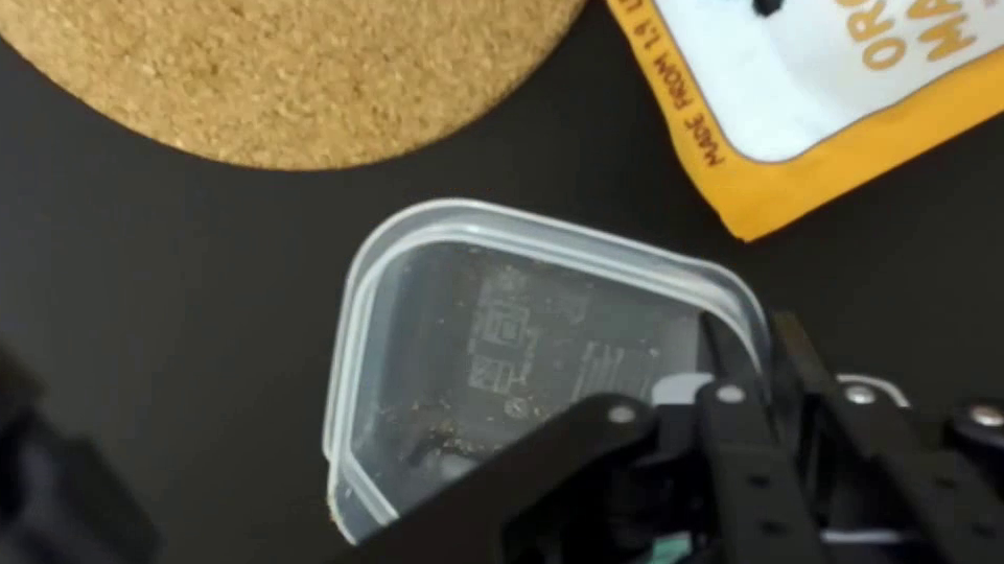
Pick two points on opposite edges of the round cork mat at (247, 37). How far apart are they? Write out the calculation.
Actual size ≈ 14.8 cm
Edges: (2, 37), (561, 37)
Size in the image = 561 − 2 = 559 px
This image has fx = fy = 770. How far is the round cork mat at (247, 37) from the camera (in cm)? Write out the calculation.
Depth = focal length × actual size ÷ size in the image = 770 × 14.8 ÷ 559 = 20.4 cm
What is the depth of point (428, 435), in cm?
20.5
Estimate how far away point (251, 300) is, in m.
0.227
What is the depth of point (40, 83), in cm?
20.8
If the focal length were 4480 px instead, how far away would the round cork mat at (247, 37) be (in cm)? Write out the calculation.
Depth = focal length × actual size ÷ size in the image = 4480 × 14.8 ÷ 559 = 118.6 cm
